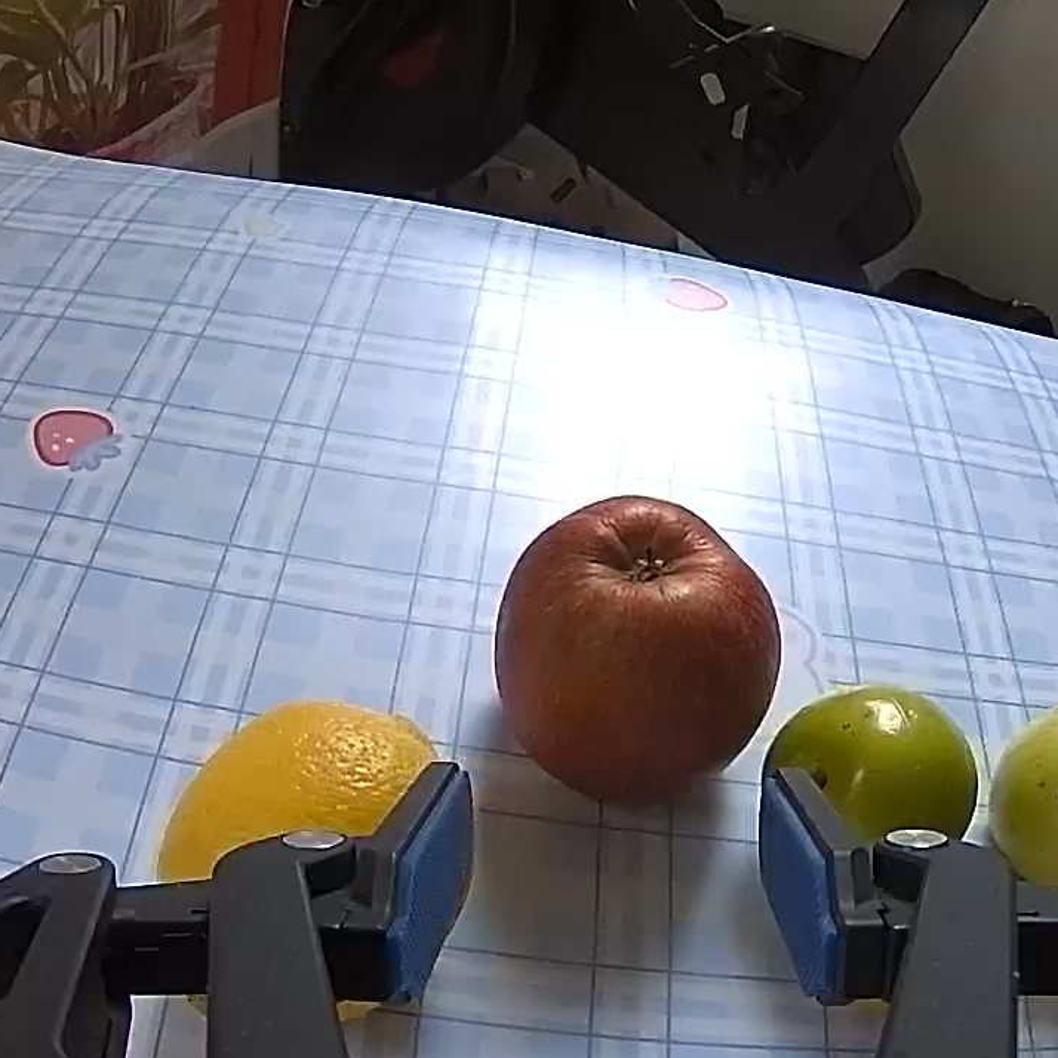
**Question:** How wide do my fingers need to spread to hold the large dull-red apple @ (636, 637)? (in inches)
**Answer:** 2.5 inches

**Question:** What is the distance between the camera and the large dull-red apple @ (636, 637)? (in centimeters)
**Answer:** 23.0 centimeters

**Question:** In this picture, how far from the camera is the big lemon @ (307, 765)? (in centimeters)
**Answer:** 18.6 centimeters

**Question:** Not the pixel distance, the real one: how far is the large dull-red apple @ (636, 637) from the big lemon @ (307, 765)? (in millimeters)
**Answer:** 75 millimeters

